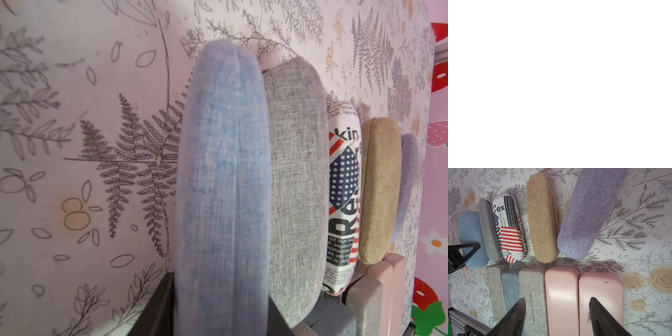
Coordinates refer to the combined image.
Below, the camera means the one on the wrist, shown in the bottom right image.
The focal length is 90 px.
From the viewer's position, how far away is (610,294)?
6.05 inches

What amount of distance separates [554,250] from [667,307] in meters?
0.201

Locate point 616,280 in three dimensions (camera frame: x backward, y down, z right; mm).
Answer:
(-150, 42, 87)

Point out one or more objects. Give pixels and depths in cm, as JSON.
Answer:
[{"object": "smooth pink rectangular case", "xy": [562, 291], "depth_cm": 18.7}, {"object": "tan woven-fabric case", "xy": [542, 218], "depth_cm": 17.9}, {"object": "marbled grey rectangular case", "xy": [533, 284], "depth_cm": 20.6}, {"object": "lilac woven-fabric case", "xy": [591, 211], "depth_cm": 14.9}]

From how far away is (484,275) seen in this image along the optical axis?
1.111 feet

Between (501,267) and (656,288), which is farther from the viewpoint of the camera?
(501,267)

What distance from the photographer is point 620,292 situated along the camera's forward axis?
0.149 m

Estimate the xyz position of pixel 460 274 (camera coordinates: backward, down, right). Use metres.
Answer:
(-0.407, 0.093, -0.445)

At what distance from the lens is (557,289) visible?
0.191m

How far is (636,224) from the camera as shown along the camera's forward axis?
0.509 feet

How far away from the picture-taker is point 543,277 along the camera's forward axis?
0.198m

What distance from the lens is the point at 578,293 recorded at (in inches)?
7.13

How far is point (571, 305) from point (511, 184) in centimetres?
30.8

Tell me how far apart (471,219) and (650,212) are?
1.348ft

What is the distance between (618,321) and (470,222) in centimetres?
41.0

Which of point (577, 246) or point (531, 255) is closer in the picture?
point (577, 246)

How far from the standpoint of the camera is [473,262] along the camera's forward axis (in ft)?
0.873

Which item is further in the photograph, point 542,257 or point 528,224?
point 528,224
